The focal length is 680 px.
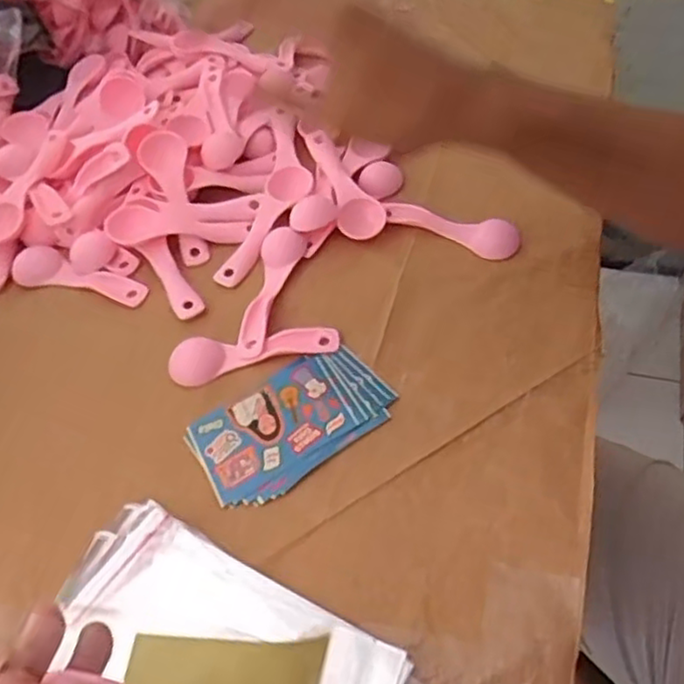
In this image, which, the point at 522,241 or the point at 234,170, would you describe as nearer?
the point at 522,241

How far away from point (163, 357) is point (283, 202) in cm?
14.9

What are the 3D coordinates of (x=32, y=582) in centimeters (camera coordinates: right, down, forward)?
(-17.1, 13.3, 41.0)

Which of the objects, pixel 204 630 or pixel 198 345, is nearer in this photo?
pixel 204 630

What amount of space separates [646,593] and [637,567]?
0.02 meters

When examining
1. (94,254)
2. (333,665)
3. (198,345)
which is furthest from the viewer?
(94,254)

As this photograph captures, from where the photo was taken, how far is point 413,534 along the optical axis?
387 millimetres

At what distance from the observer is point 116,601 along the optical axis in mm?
386

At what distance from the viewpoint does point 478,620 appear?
0.36 metres

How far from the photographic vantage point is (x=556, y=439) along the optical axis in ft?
1.34

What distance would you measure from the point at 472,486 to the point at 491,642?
3.23 inches

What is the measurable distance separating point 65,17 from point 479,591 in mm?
612

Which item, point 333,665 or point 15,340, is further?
point 15,340

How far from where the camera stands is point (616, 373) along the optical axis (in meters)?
1.43

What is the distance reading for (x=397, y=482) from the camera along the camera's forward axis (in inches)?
15.88

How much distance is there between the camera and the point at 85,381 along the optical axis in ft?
1.56

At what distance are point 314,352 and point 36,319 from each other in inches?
8.20

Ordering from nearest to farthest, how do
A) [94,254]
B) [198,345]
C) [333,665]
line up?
[333,665], [198,345], [94,254]

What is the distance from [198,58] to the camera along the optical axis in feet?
2.08

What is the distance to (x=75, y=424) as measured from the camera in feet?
1.51

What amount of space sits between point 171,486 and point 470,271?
0.25m

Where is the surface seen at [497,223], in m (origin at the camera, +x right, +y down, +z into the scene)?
(0.117, -0.089, 0.496)

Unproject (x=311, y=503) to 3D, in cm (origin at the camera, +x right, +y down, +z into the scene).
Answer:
(-1.6, 9.2, 40.1)
